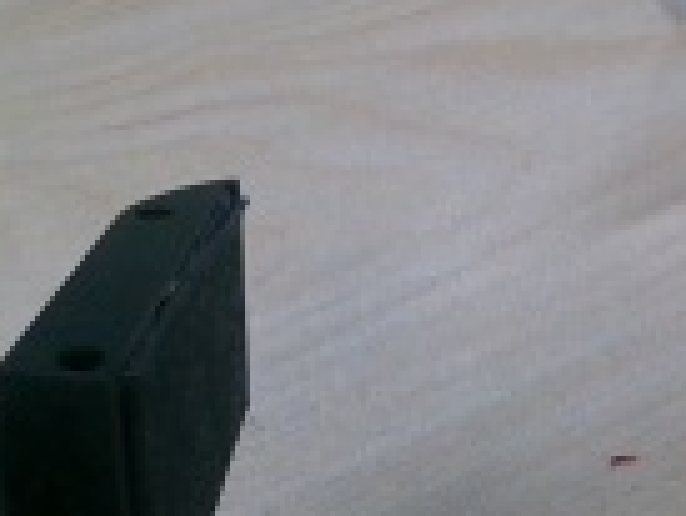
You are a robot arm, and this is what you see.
[request] What's the camera's distance to the point at (413, 62)?
[reply] Approx. 17.1 centimetres.
[request] What's the camera's distance to the point at (518, 142)?
[reply] Approx. 16.3 centimetres.
[request] What's the camera's distance to the point at (212, 92)?
[reply] Approx. 16.8 centimetres.
